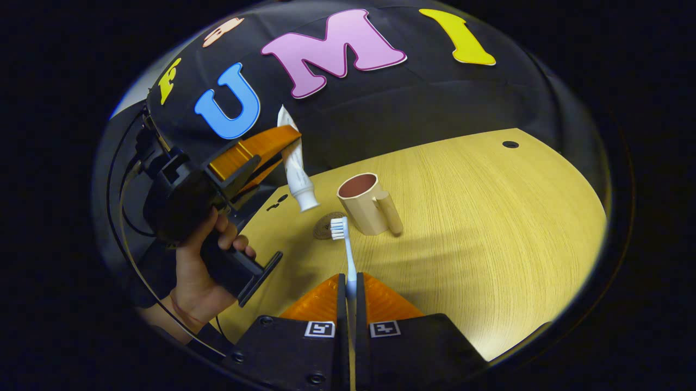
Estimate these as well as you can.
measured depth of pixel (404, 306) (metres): 0.083
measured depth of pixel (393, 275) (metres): 0.212
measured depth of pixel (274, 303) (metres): 0.243
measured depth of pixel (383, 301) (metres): 0.093
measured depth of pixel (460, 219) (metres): 0.229
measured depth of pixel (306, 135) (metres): 0.516
